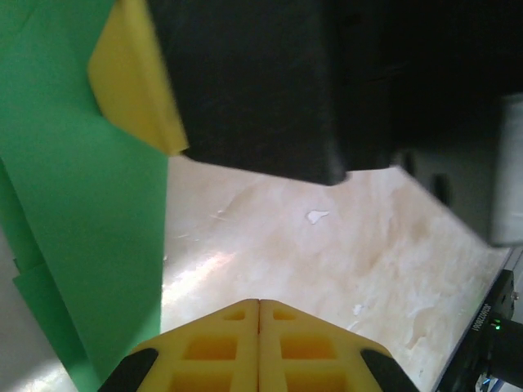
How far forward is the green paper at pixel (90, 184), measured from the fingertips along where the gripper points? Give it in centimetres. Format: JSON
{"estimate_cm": 1.6}
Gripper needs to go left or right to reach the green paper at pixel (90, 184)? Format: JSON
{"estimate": "left"}
